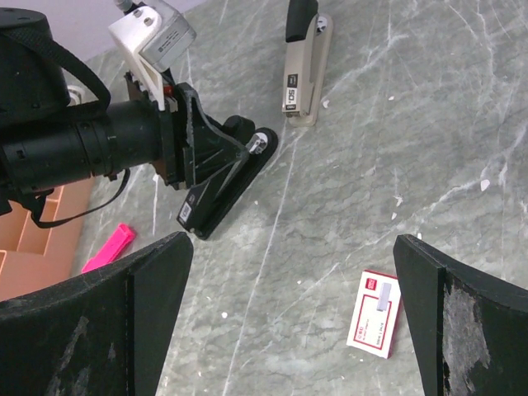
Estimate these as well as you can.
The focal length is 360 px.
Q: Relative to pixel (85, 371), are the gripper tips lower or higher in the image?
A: Higher.
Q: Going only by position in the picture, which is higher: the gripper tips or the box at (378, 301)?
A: The gripper tips.
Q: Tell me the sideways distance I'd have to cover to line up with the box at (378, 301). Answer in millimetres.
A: Right by 71 millimetres.
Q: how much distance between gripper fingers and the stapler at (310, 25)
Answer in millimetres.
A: 330 millimetres.
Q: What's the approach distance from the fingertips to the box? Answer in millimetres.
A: 54 millimetres.
